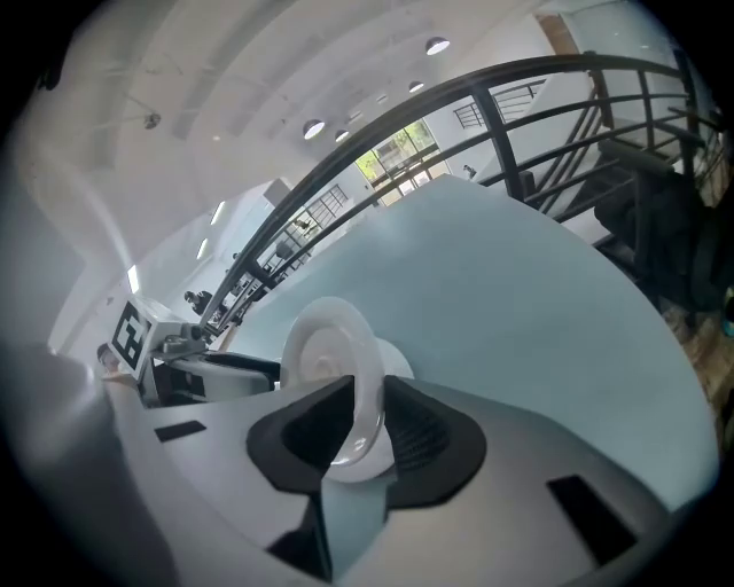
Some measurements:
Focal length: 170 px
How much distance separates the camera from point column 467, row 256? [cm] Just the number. 21.4
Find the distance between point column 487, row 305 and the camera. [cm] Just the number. 15.6
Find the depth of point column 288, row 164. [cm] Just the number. 474.4
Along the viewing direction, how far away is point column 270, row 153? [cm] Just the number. 394.3
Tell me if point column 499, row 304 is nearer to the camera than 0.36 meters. yes
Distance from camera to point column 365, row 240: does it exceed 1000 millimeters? no
